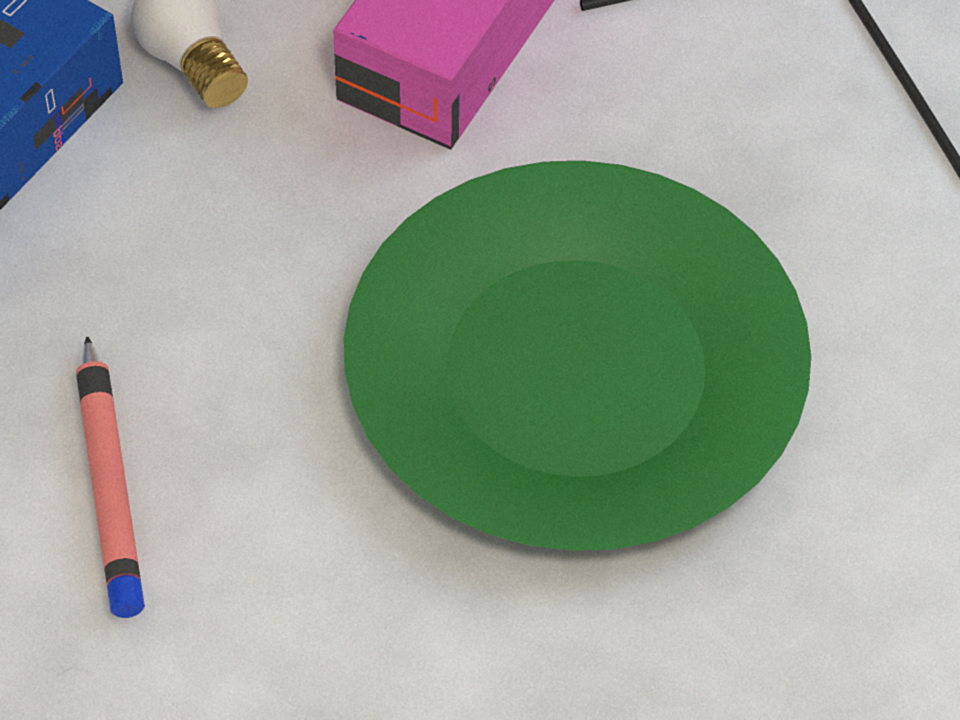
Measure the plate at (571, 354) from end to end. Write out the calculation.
Physical size ≈ 14.3 cm
Endpoints: (345, 329), (809, 381)
Size in the image = sqrt((809 - 345)^2 + (381 - 329)^2) = 467 px
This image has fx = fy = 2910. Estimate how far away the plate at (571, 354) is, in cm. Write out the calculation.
Distance from the camera = focal length * physical size / size in the image = 2910 * 14.3 / 467 = 89.1 cm
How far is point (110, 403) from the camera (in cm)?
88.7
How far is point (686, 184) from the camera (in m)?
0.945
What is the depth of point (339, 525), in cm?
87.4
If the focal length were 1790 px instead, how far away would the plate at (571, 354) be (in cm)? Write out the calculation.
Distance from the camera = focal length * physical size / size in the image = 1790 * 14.3 / 467 = 54.8 cm
